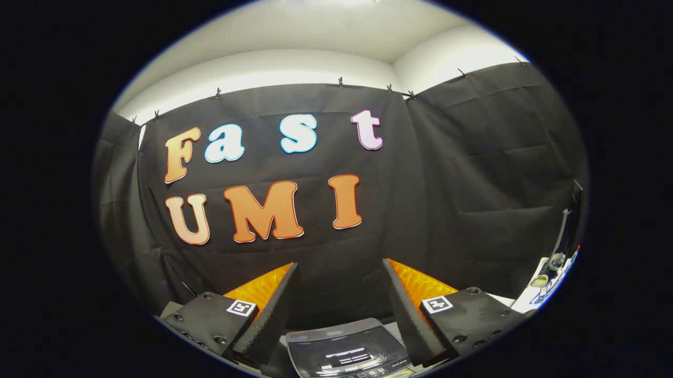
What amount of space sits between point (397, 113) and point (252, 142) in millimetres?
983

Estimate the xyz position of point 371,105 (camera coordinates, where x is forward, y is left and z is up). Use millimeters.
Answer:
(1011, -210, 712)

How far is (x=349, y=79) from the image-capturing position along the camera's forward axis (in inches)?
46.19

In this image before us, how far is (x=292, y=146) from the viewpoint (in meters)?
0.855

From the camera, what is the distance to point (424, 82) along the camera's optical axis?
44.95 inches

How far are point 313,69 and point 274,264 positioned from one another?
67.13 inches

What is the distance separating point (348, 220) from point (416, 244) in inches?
20.31

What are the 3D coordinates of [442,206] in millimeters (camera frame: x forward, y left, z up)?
(991, -662, -79)

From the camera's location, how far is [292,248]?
2.745 feet

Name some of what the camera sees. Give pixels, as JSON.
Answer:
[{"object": "thin dark stand", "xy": [570, 221]}, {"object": "washing machine", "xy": [347, 352]}]

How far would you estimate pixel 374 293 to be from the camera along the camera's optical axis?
0.949 metres

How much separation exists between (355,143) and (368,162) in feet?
0.482

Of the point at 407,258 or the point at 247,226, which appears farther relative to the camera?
the point at 407,258

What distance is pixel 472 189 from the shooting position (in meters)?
0.818

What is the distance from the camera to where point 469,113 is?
2.364 ft

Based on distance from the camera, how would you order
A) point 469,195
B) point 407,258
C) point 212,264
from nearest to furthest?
point 212,264 → point 469,195 → point 407,258

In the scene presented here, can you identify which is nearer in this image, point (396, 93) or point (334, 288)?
point (334, 288)

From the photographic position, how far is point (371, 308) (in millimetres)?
945
